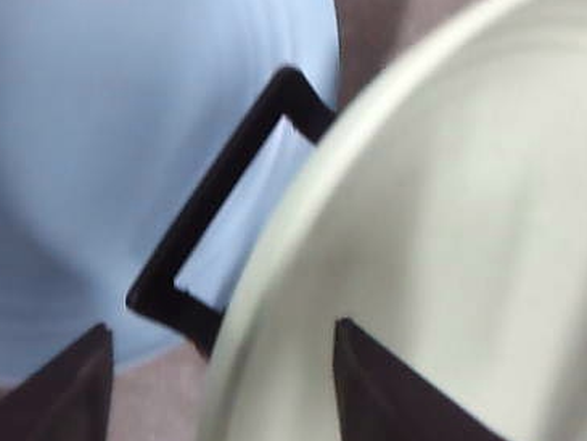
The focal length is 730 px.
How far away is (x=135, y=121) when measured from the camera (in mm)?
275

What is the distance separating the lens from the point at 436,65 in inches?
4.75

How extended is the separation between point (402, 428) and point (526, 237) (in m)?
0.103

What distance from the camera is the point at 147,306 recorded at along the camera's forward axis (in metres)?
0.265

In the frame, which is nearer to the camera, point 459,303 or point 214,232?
point 459,303

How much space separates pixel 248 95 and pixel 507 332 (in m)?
0.137

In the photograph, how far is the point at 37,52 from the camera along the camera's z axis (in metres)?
0.243

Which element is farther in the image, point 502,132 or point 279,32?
point 279,32

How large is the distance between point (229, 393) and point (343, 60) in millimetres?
248

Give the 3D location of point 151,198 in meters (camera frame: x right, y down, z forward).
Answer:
(-0.056, -0.008, 0.283)

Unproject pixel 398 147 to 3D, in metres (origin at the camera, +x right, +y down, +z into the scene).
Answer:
(0.021, -0.015, 0.149)

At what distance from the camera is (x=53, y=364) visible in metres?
0.107

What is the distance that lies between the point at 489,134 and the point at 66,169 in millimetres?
164

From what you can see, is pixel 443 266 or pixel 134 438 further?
pixel 134 438

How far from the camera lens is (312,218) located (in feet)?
0.375

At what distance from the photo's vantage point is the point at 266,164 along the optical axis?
303 millimetres

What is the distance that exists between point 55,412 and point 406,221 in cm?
8.9

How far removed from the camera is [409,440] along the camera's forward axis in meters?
0.090

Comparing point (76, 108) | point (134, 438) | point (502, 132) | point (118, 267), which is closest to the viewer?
point (502, 132)

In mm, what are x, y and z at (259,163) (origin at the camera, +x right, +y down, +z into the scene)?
(-14, -24, 304)

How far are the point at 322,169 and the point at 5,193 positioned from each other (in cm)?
18.0

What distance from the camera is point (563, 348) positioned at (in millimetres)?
199

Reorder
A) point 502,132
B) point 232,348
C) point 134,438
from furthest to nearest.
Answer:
point 134,438 → point 502,132 → point 232,348
